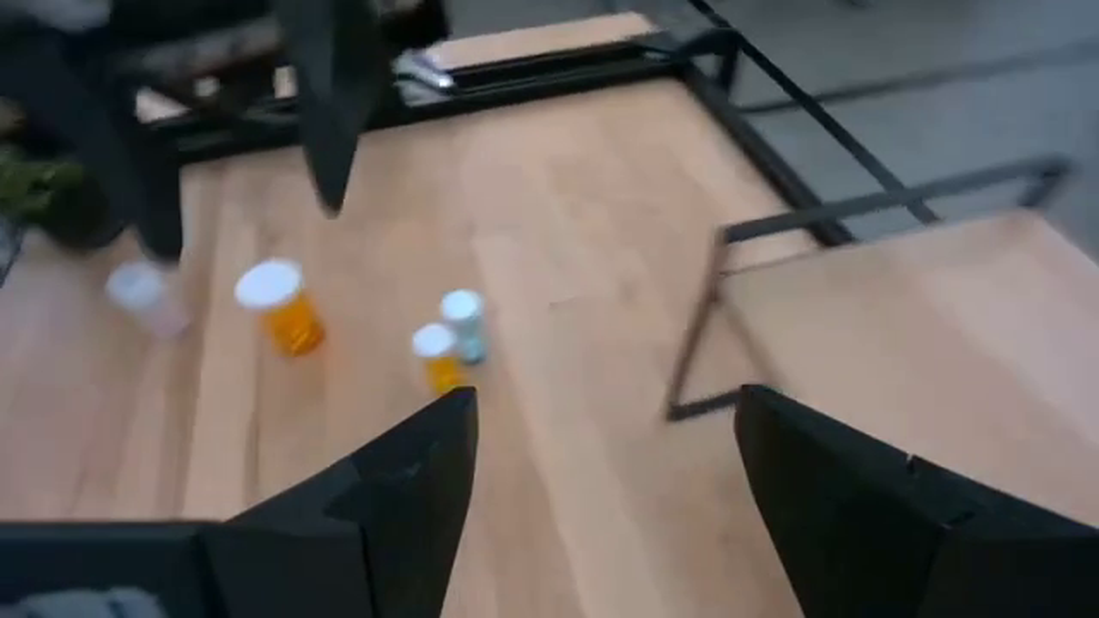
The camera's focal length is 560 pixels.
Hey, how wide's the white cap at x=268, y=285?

approx. 4.8 centimeters

